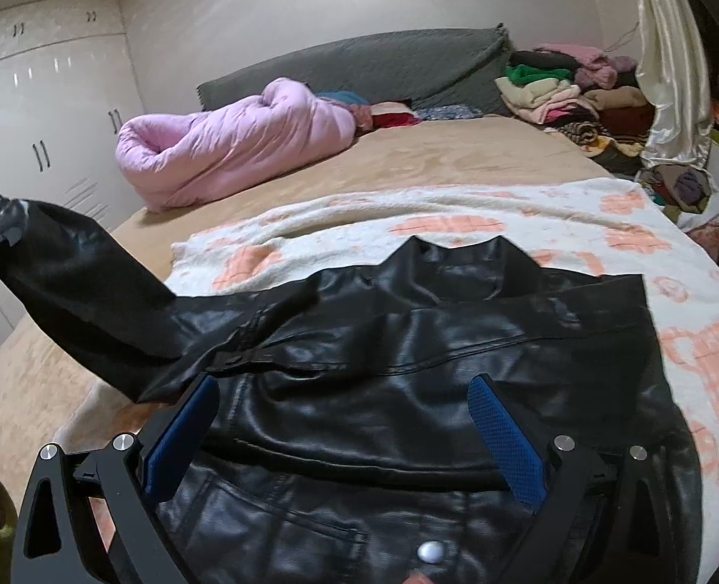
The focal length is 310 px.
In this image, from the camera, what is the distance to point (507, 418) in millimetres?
81

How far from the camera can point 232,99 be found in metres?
1.707

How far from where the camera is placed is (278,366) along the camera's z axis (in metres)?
0.244

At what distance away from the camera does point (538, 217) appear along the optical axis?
0.447m

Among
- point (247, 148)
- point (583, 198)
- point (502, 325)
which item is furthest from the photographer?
point (247, 148)

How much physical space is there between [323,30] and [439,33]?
2.539ft

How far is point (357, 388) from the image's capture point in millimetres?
239

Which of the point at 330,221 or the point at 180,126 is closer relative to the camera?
the point at 330,221

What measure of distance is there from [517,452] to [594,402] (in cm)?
14.9

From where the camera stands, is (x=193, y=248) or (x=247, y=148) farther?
(x=247, y=148)

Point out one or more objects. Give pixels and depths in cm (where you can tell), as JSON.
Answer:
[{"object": "bed", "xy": [446, 158], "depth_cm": 81.8}, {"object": "patterned blanket", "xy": [622, 232]}, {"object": "headboard", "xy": [356, 66], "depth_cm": 154.6}, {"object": "jacket", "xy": [422, 363], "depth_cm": 23.5}, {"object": "pink quilt", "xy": [230, 142], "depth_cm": 82.0}]

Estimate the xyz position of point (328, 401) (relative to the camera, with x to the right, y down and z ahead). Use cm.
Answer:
(-2.4, 8.7, 23.4)

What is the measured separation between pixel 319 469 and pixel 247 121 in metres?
0.964

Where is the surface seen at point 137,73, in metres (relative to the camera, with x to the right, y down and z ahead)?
(-1.953, -1.971, 1.681)

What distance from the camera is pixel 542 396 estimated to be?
0.186 meters

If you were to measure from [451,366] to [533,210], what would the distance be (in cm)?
38.0

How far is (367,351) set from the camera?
0.251 metres

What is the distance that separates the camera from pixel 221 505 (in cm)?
17.0
